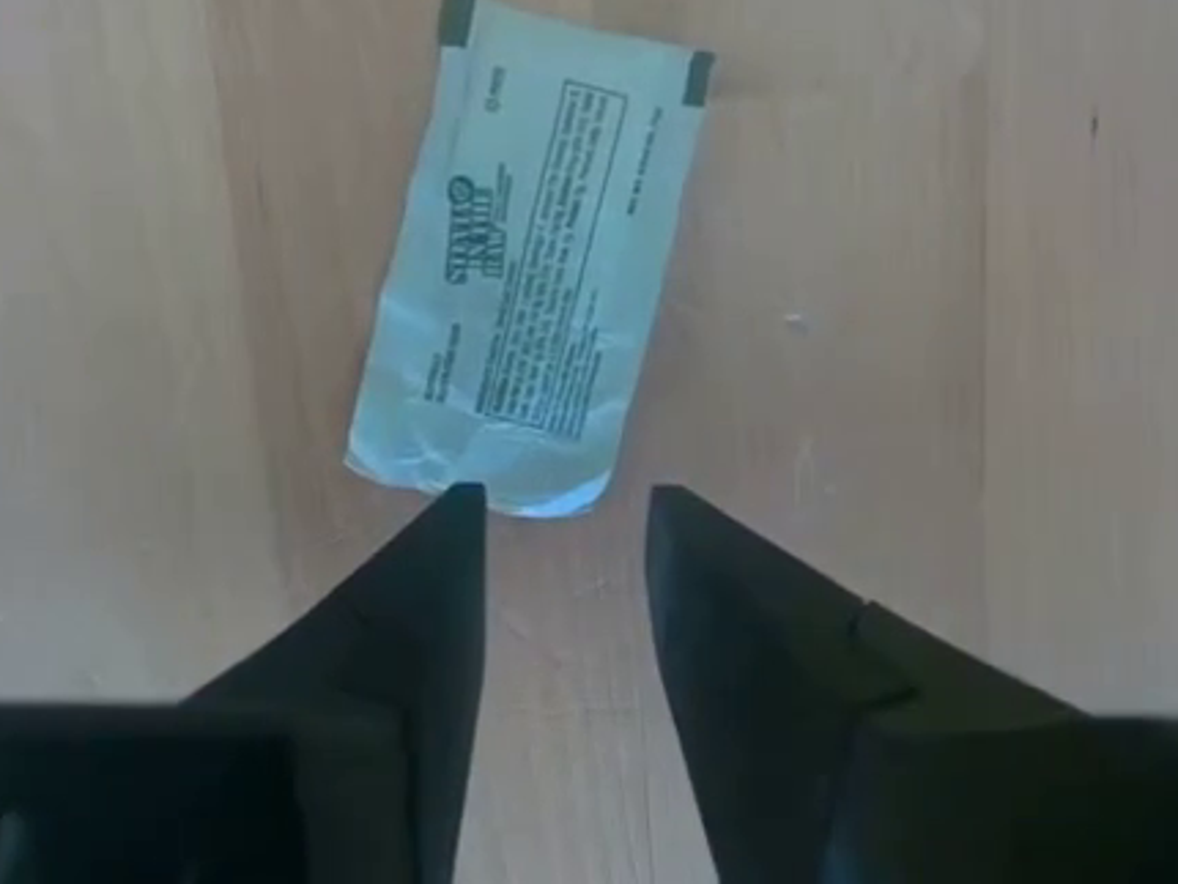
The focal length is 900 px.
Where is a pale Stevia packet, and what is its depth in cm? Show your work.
Pixel: (568, 113)
Edges: (401, 231), (657, 290)
Apparent span = √((657 - 401)² + (290 - 231)²) = 263 px
Physical span ≈ 3.2 cm
Depth = focal length × physical span / apparent span = 900 × 3.2 / 263 = 11.0 cm
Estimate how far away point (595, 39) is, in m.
0.104
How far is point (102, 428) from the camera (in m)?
0.116
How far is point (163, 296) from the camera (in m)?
0.113
